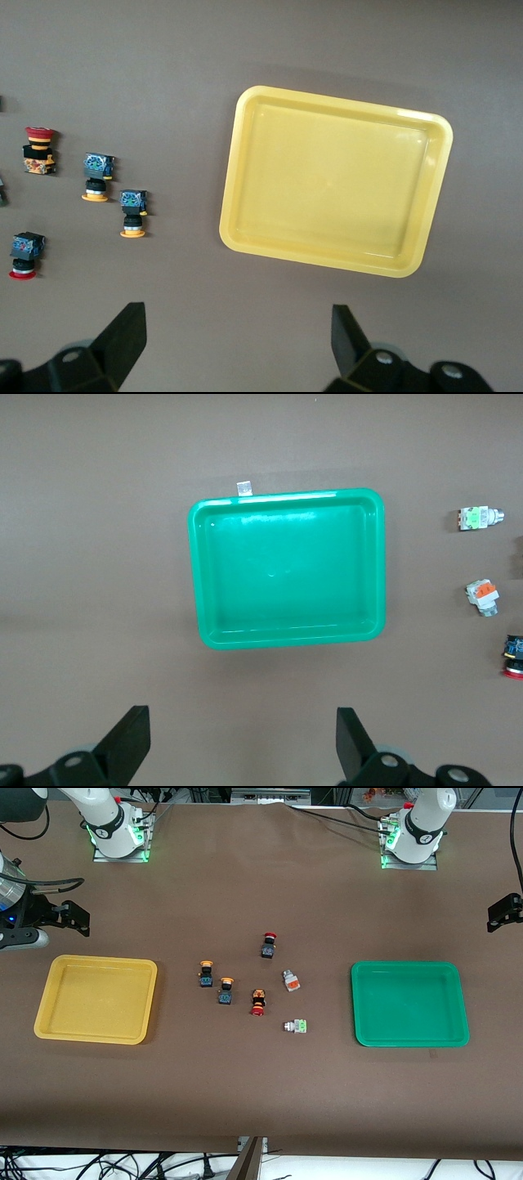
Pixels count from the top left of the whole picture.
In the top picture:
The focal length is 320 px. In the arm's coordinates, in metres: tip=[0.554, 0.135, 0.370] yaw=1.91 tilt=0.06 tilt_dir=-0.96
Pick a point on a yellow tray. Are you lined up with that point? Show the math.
Yellow tray: pixel (335, 257)
Going straight down, the gripper lands at: (268, 203)
Error right in the picture ≈ 0.112 m
Error up in the picture ≈ -0.089 m
Picture right, in the arm's axes = (cos(yaw), sin(yaw)) = (cos(1.91), sin(1.91)) = (-0.333, 0.943)
Picture up, in the arm's axes = (-sin(yaw), cos(yaw)) = (-0.943, -0.333)
Move = error right × picture right + error up × picture up = 0.112 × (-0.333, 0.943) + (-0.089) × (-0.943, -0.333) = (0.047, 0.135) m
Target = tip + move = (0.554, 0.135) + (0.047, 0.135) = (0.601, 0.270) m
Length of the move = √(0.047² + 0.135²) = 0.143 m
Lined up (within 0.02 m)? 0.143 ≥ 0.02, so no
